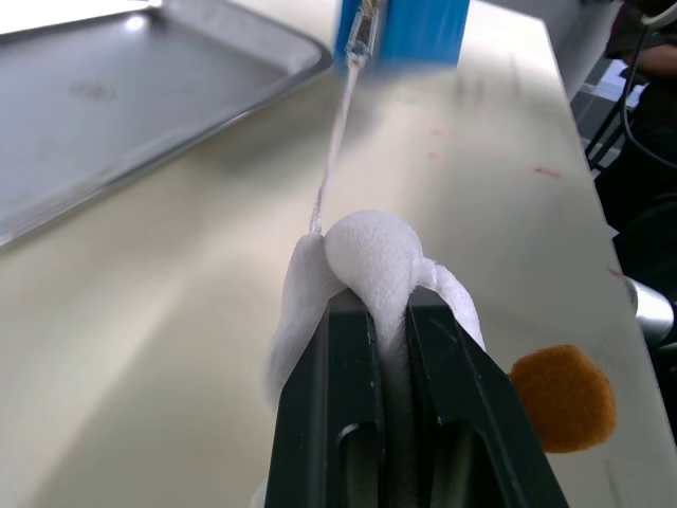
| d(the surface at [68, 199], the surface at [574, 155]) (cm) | 34.9 |
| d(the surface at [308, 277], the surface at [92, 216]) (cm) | 13.9 |
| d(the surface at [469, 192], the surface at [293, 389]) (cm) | 22.8 |
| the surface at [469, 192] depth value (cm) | 26.5 |
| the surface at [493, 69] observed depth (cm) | 44.3 |
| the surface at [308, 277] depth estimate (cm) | 9.4 |
